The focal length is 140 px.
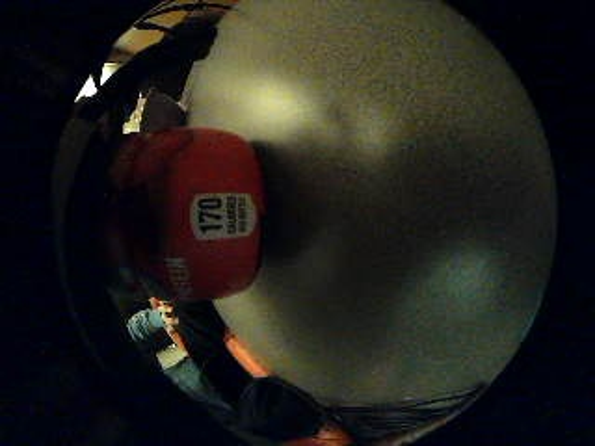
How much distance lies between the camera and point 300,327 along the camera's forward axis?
0.062m

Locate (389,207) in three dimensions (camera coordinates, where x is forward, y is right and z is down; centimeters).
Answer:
(2.9, 2.0, -0.2)

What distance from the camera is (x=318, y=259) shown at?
0.047 metres

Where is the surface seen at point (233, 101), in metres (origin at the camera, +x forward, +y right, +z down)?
(0.061, -0.040, -0.066)

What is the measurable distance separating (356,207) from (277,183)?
3.0 cm

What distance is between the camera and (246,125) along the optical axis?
58 mm

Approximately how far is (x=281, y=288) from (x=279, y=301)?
0.036 ft

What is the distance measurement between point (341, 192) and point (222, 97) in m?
0.105

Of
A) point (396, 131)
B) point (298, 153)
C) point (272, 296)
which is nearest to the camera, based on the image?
point (396, 131)

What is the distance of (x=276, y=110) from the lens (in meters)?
0.045

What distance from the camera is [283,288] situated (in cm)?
6.2

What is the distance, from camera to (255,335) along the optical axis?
108 mm

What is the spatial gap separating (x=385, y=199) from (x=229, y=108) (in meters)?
0.093

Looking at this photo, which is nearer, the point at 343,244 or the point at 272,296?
the point at 343,244

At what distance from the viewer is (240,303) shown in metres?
0.098

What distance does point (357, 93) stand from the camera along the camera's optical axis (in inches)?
1.01

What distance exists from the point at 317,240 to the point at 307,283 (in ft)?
0.065

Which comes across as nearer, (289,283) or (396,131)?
(396,131)

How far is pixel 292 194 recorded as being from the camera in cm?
4.8

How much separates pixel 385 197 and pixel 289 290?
5.6cm

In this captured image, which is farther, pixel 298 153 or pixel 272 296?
pixel 272 296

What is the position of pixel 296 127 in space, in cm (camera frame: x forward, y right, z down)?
(4.1, -0.2, -2.9)

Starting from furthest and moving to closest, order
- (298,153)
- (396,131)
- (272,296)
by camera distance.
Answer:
(272,296)
(298,153)
(396,131)
